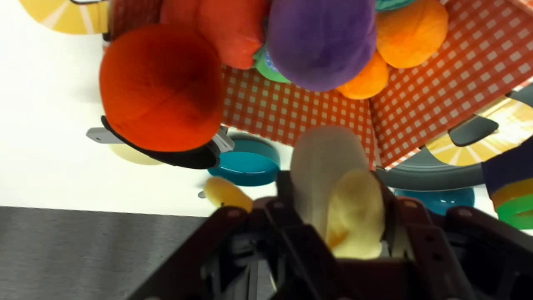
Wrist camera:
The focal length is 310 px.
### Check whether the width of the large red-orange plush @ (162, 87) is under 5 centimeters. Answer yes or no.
No

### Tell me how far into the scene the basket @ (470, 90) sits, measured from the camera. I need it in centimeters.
Estimated at 23.8 centimeters.

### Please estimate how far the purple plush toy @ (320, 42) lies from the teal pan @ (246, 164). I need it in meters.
Close to 0.357 meters.

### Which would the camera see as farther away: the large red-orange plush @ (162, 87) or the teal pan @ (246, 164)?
I'd go with the teal pan.

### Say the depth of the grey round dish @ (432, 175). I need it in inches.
19.3 inches.

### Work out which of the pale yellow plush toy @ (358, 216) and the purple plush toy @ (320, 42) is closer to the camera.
The pale yellow plush toy.

